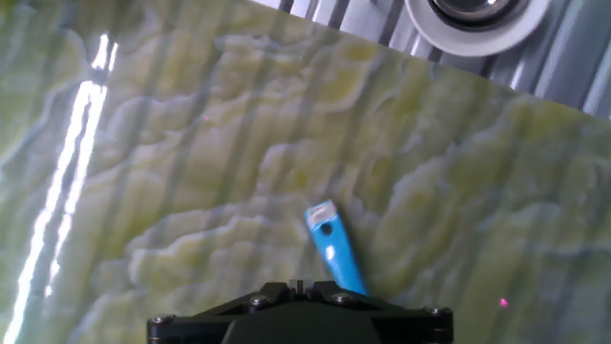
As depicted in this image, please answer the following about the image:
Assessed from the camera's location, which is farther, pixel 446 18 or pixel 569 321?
pixel 569 321

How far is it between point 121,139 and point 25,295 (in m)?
0.151

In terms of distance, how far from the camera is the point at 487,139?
324mm

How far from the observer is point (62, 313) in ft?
1.142

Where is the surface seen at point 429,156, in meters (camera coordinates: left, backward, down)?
(-0.091, -0.326, -0.009)

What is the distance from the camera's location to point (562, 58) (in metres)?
0.319

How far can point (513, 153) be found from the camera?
1.063ft

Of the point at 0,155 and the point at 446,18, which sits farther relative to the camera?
the point at 0,155

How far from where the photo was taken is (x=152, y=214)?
0.339 metres

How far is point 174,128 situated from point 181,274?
0.115 metres

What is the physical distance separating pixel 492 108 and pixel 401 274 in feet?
0.469

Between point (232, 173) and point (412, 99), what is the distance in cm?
14.8

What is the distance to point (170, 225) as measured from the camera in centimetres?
34.0

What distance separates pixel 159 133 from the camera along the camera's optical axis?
33.4 cm

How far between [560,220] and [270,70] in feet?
0.809

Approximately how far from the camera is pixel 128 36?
1.084 feet

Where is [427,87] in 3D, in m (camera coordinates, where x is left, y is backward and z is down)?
(-0.089, -0.323, -0.060)

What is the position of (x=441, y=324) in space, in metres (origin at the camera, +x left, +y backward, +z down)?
(-0.036, -0.119, 0.043)

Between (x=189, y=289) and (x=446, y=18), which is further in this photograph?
(x=189, y=289)

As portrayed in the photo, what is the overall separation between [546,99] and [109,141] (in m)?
0.332

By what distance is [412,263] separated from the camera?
1.095ft
